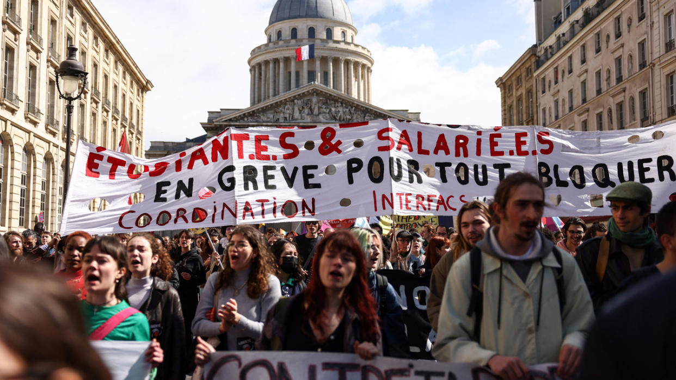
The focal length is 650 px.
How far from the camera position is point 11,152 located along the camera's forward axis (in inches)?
895

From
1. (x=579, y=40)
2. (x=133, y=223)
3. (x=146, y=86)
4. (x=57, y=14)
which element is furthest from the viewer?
(x=146, y=86)

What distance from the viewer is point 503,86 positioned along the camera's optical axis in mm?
51031

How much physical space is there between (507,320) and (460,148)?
3.75m

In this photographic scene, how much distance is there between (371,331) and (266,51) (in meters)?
77.5

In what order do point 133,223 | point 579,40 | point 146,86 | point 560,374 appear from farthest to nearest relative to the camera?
point 146,86
point 579,40
point 133,223
point 560,374

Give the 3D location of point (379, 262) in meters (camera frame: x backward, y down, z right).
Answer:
(-4.52, 0.51, 0.29)

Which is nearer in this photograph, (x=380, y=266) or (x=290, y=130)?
(x=380, y=266)

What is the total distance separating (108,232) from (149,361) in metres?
2.76

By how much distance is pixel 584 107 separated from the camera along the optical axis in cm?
3569

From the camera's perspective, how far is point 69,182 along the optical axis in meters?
5.53

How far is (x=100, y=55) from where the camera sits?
1336 inches

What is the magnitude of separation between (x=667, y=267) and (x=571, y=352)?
2.67 ft

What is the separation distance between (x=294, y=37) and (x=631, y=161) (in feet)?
249

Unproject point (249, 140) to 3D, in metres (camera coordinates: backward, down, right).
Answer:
(-5.96, -0.45, -0.81)

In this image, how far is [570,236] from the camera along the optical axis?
6590mm

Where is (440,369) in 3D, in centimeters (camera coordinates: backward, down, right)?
(-285, 78, 45)

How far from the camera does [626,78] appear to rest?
3072cm

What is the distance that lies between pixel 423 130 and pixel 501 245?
3.60m

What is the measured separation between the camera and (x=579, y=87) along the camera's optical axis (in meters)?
36.7

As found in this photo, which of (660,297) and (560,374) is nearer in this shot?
(660,297)

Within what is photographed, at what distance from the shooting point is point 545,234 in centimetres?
678
